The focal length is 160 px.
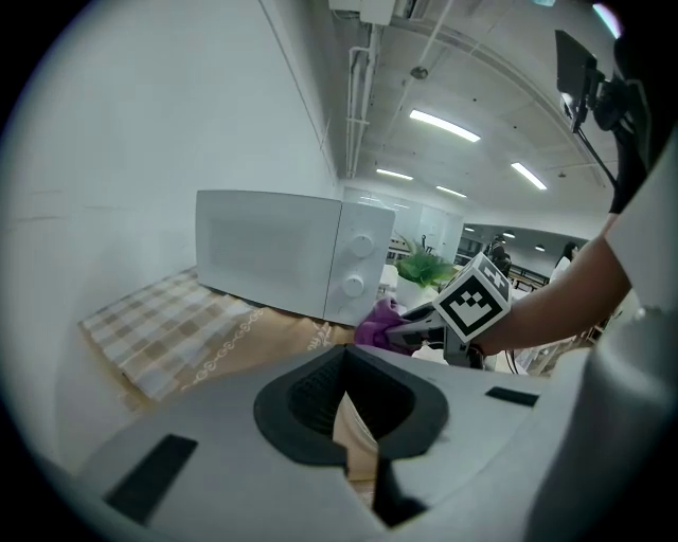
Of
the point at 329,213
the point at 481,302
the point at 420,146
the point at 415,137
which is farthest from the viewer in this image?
the point at 420,146

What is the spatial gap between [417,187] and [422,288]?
19.004 feet

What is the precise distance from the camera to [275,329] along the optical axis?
0.955 ft

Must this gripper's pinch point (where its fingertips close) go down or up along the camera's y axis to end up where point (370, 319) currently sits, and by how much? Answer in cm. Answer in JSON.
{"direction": "down", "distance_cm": 4.6}

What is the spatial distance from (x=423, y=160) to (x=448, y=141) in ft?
3.923

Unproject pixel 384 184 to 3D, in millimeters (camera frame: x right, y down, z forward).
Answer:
(1436, -2852, 4960)

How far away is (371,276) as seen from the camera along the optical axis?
29.6 cm

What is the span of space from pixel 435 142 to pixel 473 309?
190.91 inches

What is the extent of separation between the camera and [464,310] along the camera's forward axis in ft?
0.489

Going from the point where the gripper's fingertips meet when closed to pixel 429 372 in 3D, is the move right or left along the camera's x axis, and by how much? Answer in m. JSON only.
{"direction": "right", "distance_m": 0.036}

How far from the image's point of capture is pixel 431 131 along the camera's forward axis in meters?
2.709

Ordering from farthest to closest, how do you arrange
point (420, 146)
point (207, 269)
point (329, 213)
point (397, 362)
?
point (420, 146), point (207, 269), point (329, 213), point (397, 362)

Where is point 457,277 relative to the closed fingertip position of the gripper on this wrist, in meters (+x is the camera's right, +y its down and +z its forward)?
(0.134, -0.042, 0.062)

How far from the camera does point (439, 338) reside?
7.45 inches

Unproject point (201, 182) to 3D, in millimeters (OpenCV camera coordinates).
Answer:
(-596, -368, 503)

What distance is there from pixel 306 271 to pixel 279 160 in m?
1.297

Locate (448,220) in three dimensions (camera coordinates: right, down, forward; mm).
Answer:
(3819, -1718, 4967)

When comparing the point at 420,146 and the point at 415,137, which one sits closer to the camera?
the point at 415,137

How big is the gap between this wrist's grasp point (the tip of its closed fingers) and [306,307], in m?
0.237

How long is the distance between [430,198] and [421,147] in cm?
189.6

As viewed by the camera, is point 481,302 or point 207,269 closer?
point 481,302

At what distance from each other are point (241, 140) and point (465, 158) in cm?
514.1

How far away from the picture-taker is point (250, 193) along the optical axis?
0.276m

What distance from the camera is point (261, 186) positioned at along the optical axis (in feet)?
3.273

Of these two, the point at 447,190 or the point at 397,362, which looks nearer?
the point at 397,362

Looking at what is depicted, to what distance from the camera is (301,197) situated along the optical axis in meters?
0.270

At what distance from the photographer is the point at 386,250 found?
28.0 cm
